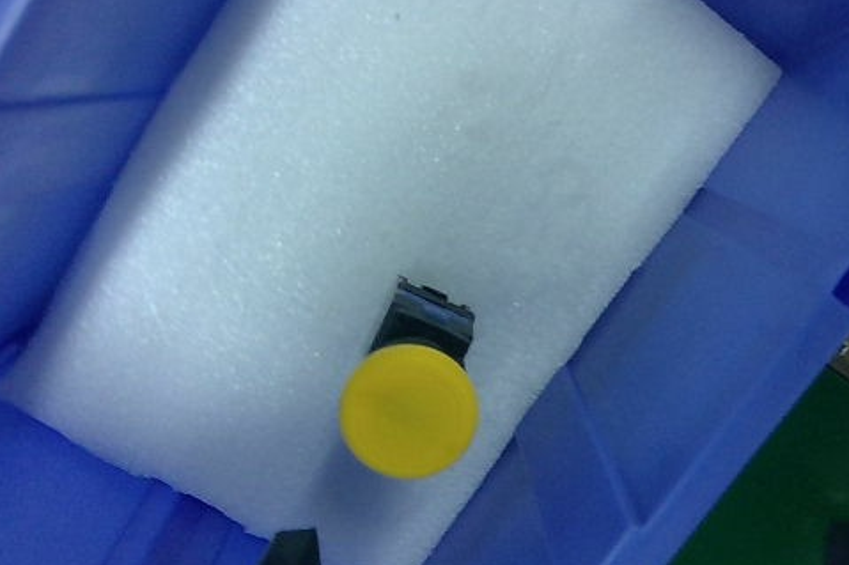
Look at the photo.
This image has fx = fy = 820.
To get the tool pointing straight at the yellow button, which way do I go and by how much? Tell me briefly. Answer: The move is 3.8 centimeters left and 0.7 centimeters up.
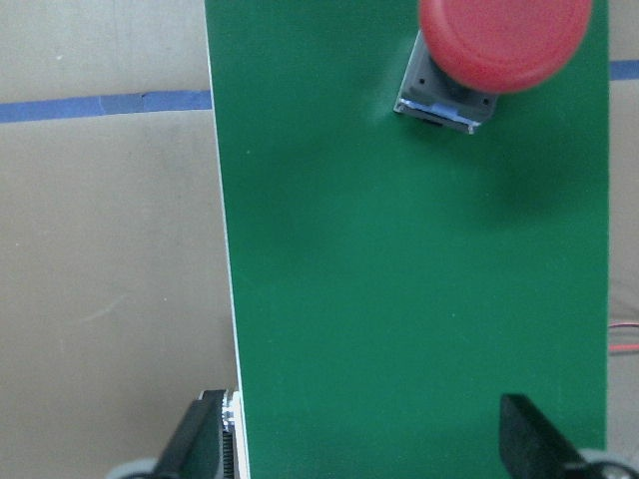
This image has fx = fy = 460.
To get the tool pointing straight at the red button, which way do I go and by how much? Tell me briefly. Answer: The move is 3.3 centimeters right and 11.1 centimeters up.
